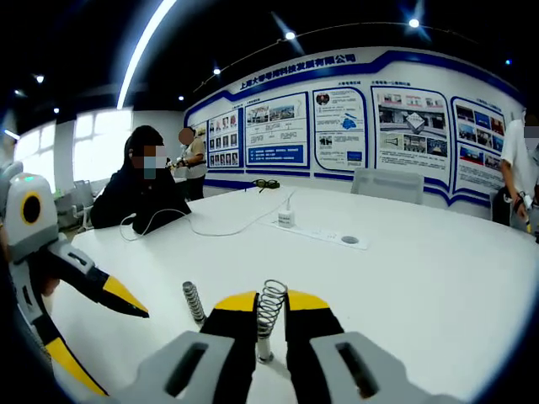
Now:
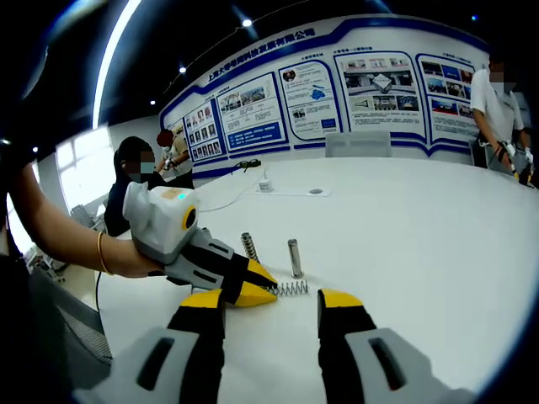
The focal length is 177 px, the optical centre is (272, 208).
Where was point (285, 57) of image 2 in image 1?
[322, 79]
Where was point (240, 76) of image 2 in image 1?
[273, 90]
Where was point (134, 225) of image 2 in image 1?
moved
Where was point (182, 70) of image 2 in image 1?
[216, 72]
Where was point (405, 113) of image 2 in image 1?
[433, 157]
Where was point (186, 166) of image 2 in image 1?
[200, 170]
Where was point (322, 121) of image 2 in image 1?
[349, 153]
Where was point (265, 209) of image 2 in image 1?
[285, 255]
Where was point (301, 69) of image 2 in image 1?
[336, 94]
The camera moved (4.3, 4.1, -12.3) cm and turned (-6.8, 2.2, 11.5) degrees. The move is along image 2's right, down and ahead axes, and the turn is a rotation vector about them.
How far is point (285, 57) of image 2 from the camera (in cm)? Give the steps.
In image 1: (322, 79)
Lens distortion: too large to triangulate
Depth by eye ≈ 171.0 cm
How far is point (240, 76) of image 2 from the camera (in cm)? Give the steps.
In image 1: (273, 90)
Lens distortion: too large to triangulate
Depth by eye ≈ 214.4 cm
